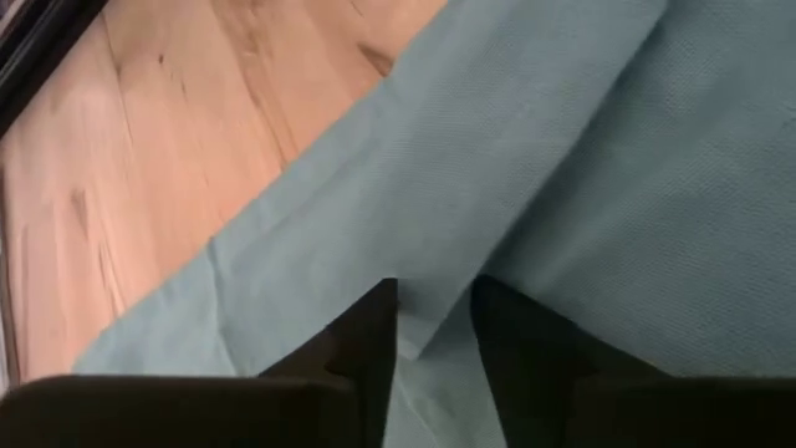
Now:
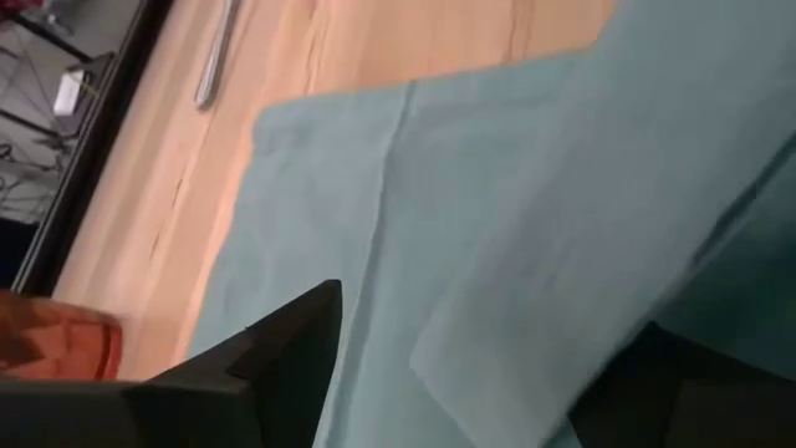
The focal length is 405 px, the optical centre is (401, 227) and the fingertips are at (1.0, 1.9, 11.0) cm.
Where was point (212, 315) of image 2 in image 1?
out of view
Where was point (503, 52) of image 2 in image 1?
[278, 161]
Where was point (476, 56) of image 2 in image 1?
[258, 176]
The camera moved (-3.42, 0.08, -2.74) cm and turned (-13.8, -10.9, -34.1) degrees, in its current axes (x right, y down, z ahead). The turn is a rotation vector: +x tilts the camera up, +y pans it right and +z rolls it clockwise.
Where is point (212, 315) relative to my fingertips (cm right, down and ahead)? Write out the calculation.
In image 1: out of view, so can't triangulate
Depth by eye ≈ 23.0 cm
Right of the camera ≈ -10.9 cm
Down from the camera ≈ 5.0 cm
From the fingertips = (right, down, depth) - fingertips = (-10.9, 5.0, 23.0) - (1.0, 1.9, 11.0) = (-11.9, 3.1, 12.0) cm
Between the fingers? no
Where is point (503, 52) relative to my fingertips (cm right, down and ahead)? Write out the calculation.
In image 1: (278, 161)
Lens distortion: small
Without the rotation = (278, 161) rotated by (13.8, 10.9, 34.1) degrees = (438, 23)
Disparity in x = 438 - 503 = -65 px
Pixels from centre = 438 - 401 = 37 px
Depth = (focal length * move right - pixels from centre * move ahead) / disparity = (405 * (-3.42) - 37 * (-2.74)) / (-65) = (-1385.1 - (-101.38)) / (-65) = -1283.72 / (-65) = 19.7 cm
Right of the camera = (x - centre x) * depth / focal length = (503 - 401) * 19.7 / 405 = 5.0 cm
Down from the camera = (y - centre y) * depth / focal length = (52 - 227) * 19.7 / 405 = -8.5 cm
From the fingertips = (right, down, depth) - fingertips = (5.0, -8.5, 19.7) - (1.0, 1.9, 11.0) = (4.0, -10.4, 8.7) cm
Between the fingers? no
